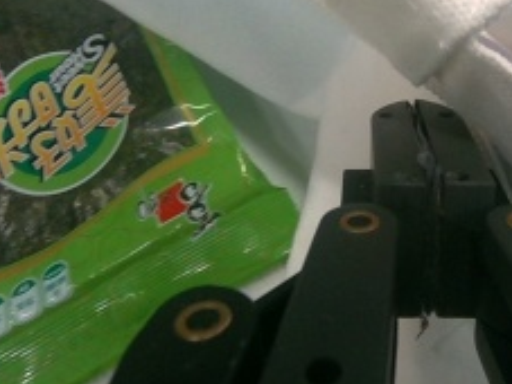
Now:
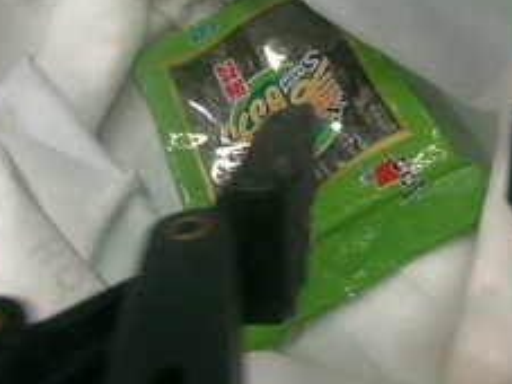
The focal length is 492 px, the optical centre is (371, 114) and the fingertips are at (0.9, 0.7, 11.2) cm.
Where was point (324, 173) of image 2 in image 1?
[95, 202]
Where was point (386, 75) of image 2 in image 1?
[182, 70]
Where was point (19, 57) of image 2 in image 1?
out of view
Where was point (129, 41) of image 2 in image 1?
out of view
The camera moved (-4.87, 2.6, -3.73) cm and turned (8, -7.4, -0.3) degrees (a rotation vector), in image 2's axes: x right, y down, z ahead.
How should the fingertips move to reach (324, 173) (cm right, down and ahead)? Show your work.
Match in image 1: (95, 202)
Lens distortion: small
With the camera's turn undone = (95, 202) rotated by (-8, 7.4, 0.3) degrees = (165, 266)
Shift in x = 165 − 324 = -159 px
Pixels from centre = 165 − 371 = -206 px
Depth = (focal length × move right − pixels from centre × move ahead) / shift = (492 × (-4.87) − (-206) × (-3.73)) / (-159) = (-2396.04 − 768.38) / (-159) = -3164.42 / (-159) = 19.9 cm
Right of the camera = (x − centre x) × depth / focal length = (324 − 371) × 19.9 / 492 = -1.9 cm
Down from the camera = (y − centre y) × depth / focal length = (173 − 114) × 19.9 / 492 = 2.4 cm
Offset = (right, down, depth) − fingertips = (-1.9, 2.4, 19.9) − (0.9, 0.7, 11.2) = (-2.8, 1.7, 8.7) cm
Between the fingers? no
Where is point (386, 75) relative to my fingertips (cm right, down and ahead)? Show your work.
Match in image 1: (182, 70)
Lens distortion: small
With the camera's turn undone = (182, 70) rotated by (-8, 7.4, 0.3) degrees = (252, 139)
Shift in x = 252 − 386 = -134 px
Pixels from centre = 252 − 371 = -119 px
Depth = (focal length × move right − pixels from centre × move ahead) / shift = (492 × (-4.87) − (-119) × (-3.73)) / (-134) = (-2396.04 − 443.87) / (-134) = -2839.91 / (-134) = 21.2 cm
Right of the camera = (x − centre x) × depth / focal length = (386 − 371) × 21.2 / 492 = 0.6 cm
Down from the camera = (y − centre y) × depth / focal length = (75 − 114) × 21.2 / 492 = -1.7 cm
Offset = (right, down, depth) − fingertips = (0.6, -1.7, 21.2) − (0.9, 0.7, 11.2) = (-0.3, -2.4, 10.0) cm
Between the fingers? no
